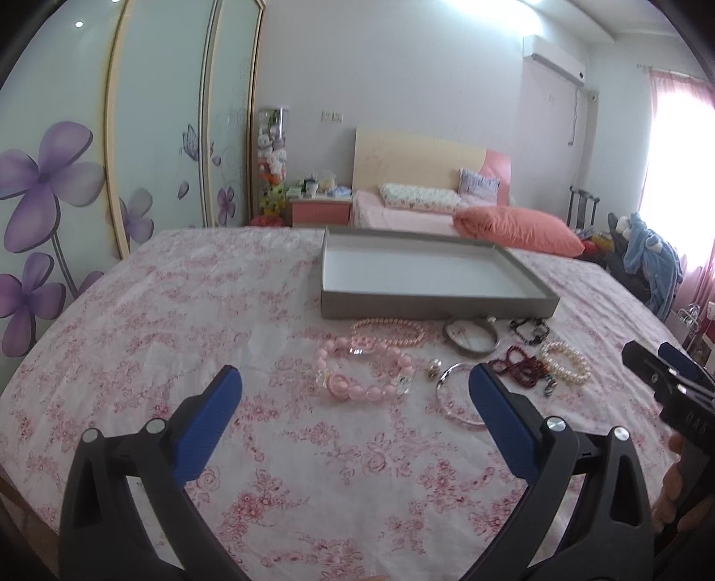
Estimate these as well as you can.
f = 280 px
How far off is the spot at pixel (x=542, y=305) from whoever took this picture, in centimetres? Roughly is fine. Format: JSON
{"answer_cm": 31}
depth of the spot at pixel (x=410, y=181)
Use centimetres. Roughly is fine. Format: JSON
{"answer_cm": 218}
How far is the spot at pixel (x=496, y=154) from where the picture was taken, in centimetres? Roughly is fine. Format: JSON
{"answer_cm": 209}
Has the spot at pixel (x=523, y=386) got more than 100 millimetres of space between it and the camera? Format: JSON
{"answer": true}
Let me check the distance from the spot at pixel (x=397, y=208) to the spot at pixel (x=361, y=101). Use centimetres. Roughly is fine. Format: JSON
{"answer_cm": 102}
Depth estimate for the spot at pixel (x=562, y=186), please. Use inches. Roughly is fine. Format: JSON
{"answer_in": 90}
